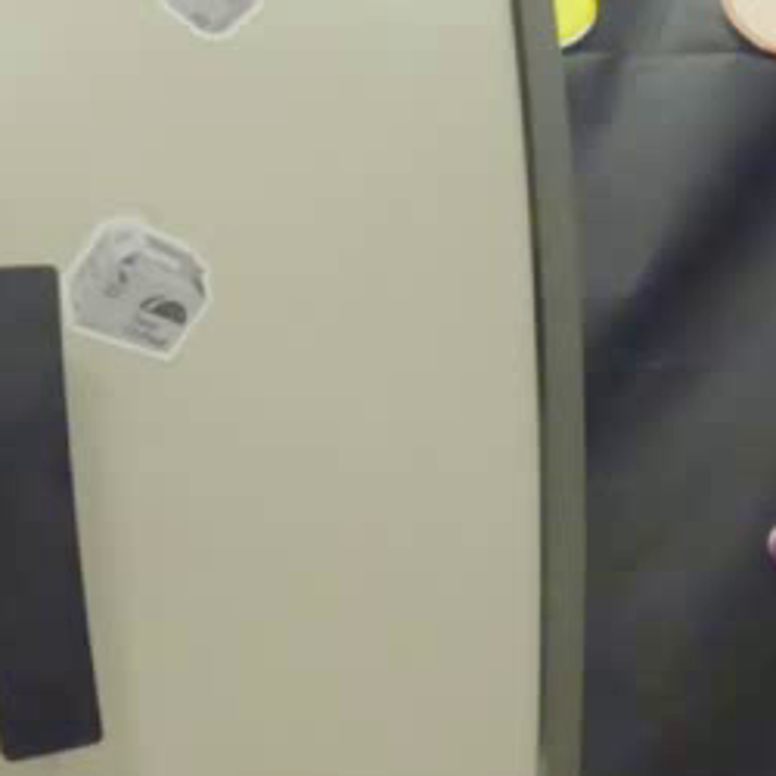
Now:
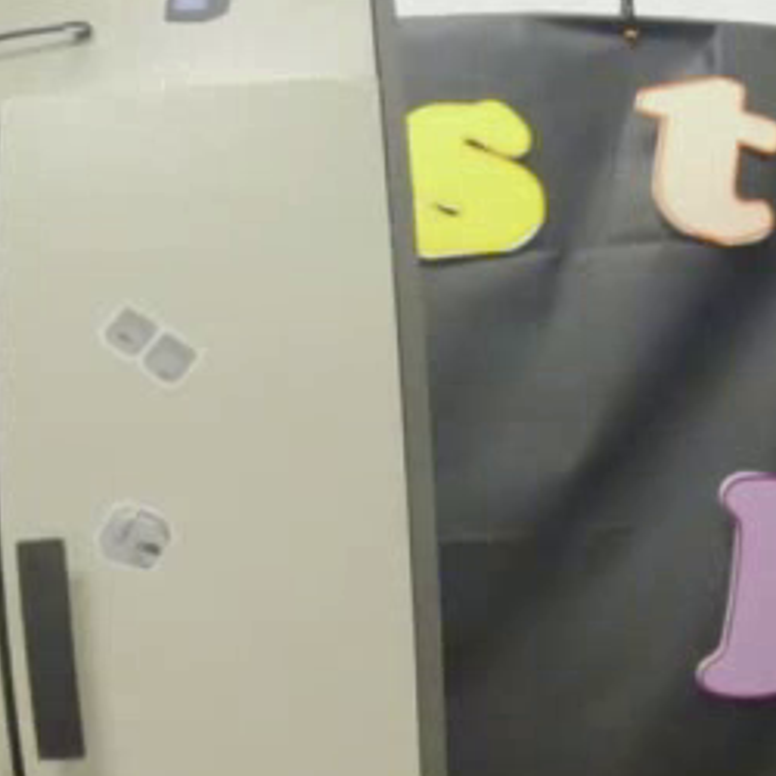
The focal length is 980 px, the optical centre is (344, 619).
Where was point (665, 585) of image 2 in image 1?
[735, 435]
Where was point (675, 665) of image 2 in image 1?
[744, 530]
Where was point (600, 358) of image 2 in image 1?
[663, 174]
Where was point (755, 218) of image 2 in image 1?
out of view
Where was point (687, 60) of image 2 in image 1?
out of view
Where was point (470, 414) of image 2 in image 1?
hidden
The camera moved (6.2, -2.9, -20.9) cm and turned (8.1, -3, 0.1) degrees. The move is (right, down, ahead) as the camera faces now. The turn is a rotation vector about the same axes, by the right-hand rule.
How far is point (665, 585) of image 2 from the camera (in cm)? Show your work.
Same point in image 1: (735, 435)
Lens distortion: too large to triangulate
Depth by eye ~ 115.0 cm
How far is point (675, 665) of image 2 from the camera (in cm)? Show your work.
Same point in image 1: (744, 530)
Lens distortion: too large to triangulate
Depth by eye ~ 115.4 cm
